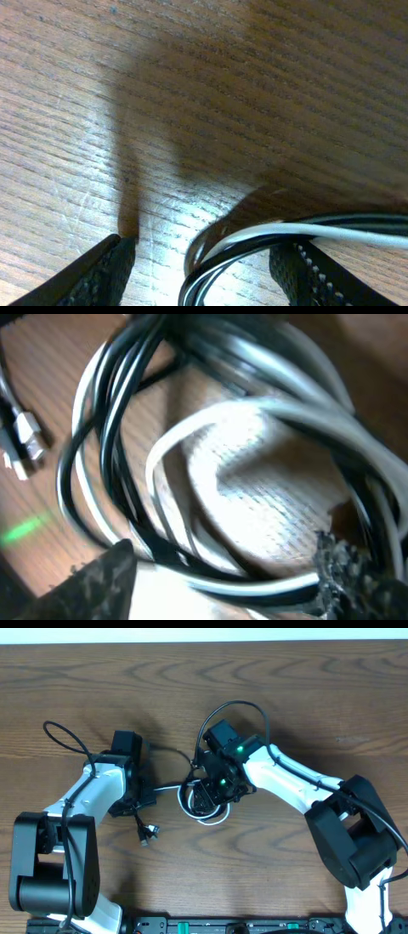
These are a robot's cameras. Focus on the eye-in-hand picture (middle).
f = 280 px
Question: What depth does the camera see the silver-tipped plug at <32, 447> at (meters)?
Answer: 0.176 meters.

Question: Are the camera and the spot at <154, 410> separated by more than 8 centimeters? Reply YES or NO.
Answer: YES.

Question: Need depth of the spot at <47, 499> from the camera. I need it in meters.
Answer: 0.190 meters.

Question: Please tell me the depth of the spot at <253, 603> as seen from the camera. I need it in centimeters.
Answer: 11.8 centimeters.

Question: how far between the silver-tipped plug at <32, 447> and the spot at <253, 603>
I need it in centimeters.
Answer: 15.7 centimeters.

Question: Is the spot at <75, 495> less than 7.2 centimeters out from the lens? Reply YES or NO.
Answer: NO.

